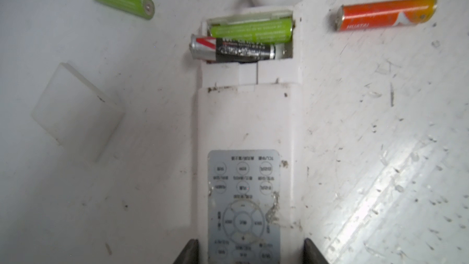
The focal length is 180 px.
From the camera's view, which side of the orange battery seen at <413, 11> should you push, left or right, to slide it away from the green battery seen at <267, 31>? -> left
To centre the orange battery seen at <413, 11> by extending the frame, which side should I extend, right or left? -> right
